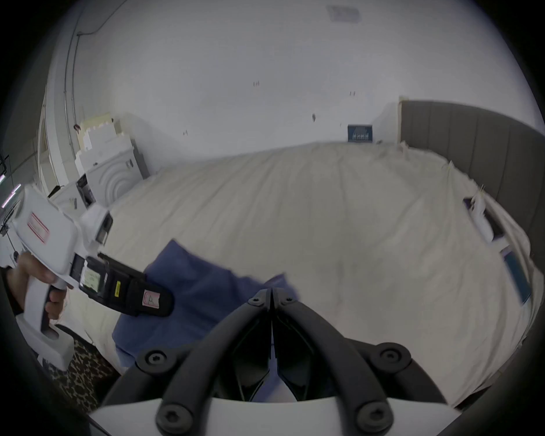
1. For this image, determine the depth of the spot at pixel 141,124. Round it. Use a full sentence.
In camera coordinates, the spot at pixel 141,124 has a depth of 107 cm.
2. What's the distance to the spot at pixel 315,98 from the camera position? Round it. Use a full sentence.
Measured from the camera, the spot at pixel 315,98 is 84 cm away.
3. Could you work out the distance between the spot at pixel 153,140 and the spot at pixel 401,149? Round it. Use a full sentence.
The vector from the spot at pixel 153,140 to the spot at pixel 401,149 has a length of 185 cm.
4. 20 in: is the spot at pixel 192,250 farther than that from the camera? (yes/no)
no
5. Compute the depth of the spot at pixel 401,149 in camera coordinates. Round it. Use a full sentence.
In camera coordinates, the spot at pixel 401,149 has a depth of 61 cm.
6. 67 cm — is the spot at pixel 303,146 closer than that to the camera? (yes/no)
no
